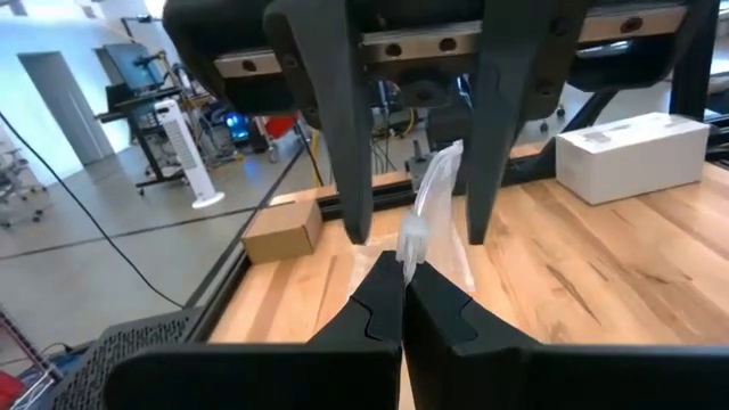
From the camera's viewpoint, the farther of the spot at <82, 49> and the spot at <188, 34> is the spot at <82, 49>.
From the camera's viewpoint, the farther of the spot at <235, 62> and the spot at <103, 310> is the spot at <103, 310>.
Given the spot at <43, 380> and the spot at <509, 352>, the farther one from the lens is the spot at <43, 380>.
